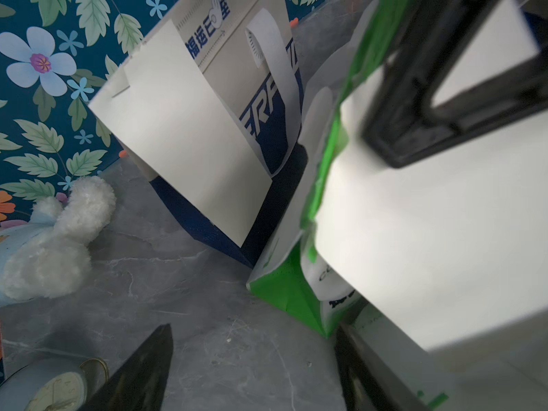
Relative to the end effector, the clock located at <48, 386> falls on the left.
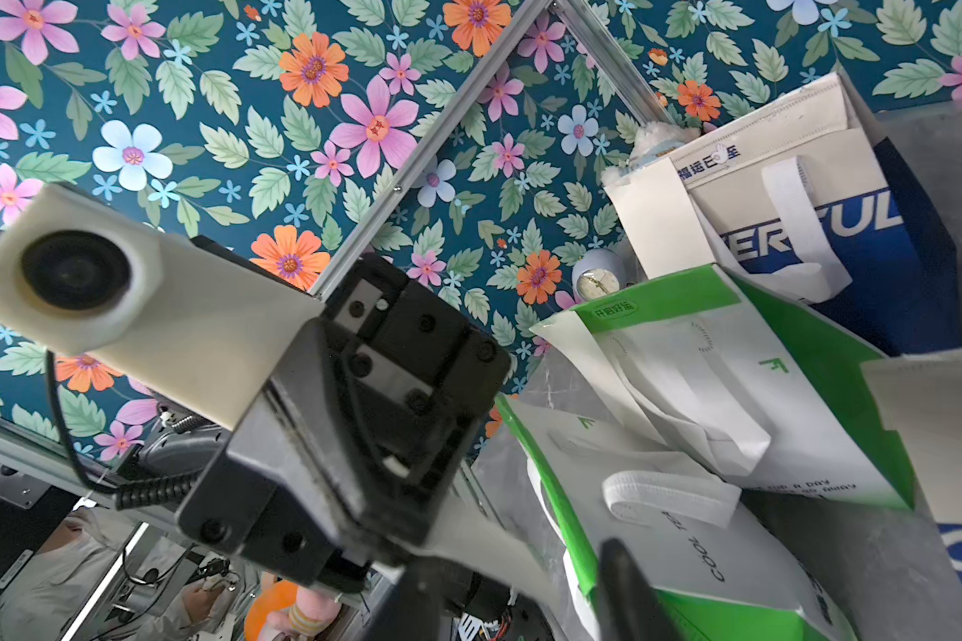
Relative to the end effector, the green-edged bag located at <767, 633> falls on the right.
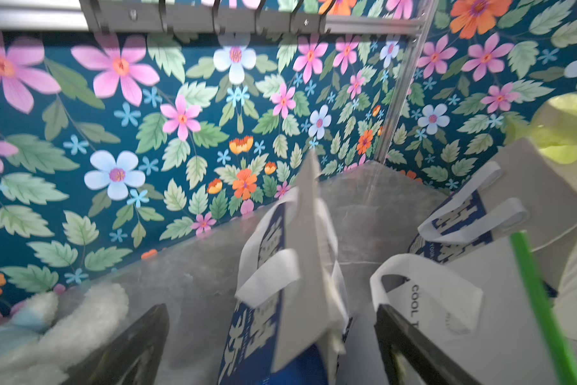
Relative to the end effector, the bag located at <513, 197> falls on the right.
